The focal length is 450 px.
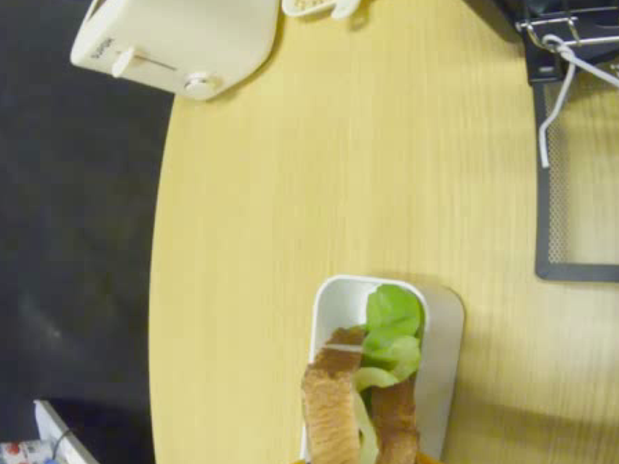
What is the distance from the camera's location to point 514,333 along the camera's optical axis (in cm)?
20.8

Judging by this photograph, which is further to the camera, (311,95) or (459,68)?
(311,95)

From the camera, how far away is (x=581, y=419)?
0.171m

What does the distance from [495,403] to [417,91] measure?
0.750ft

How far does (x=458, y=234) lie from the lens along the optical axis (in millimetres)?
244

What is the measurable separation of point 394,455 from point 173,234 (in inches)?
15.80

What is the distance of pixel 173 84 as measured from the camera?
36.4 cm

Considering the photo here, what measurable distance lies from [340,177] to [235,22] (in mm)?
184

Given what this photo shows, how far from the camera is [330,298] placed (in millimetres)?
257

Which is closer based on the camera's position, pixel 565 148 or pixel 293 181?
pixel 565 148

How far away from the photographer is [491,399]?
8.22 inches

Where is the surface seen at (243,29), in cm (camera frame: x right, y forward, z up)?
(-6.1, 34.2, 20.1)

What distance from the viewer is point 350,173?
309 mm

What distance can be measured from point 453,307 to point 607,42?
189 millimetres

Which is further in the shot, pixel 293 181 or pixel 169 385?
pixel 169 385

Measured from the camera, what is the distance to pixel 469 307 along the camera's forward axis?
0.753ft

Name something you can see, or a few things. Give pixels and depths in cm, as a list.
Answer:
- worktop (433, 200): 25.9 cm
- sandwich (361, 449): 11.2 cm
- white toaster (183, 0): 28.2 cm
- small white tray (440, 340): 20.8 cm

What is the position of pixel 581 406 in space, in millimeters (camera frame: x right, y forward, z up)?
(134, 173, -96)
